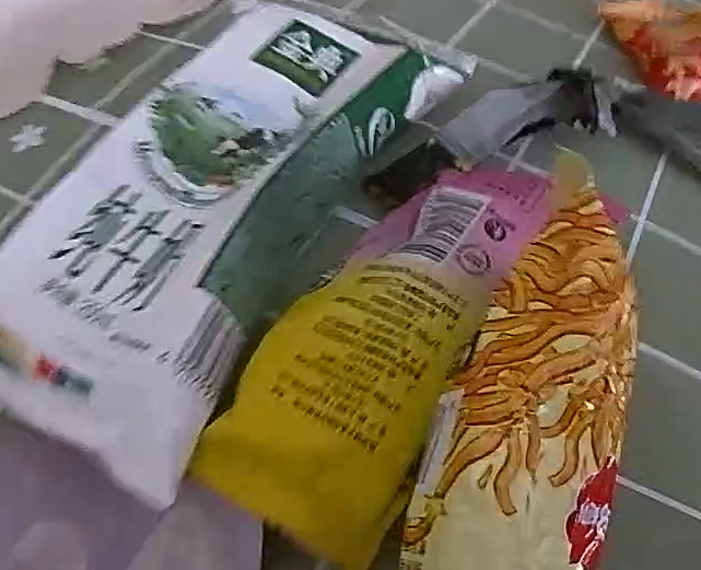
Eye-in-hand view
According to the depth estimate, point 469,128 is 20.3 cm from the camera.
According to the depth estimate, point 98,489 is 14.7 cm from the camera.
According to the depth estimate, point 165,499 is 12.8 cm from the camera.
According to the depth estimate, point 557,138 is 22.7 cm from the camera.
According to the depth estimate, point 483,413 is 11.5 cm from the camera.
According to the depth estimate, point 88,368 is 13.6 cm from the camera.
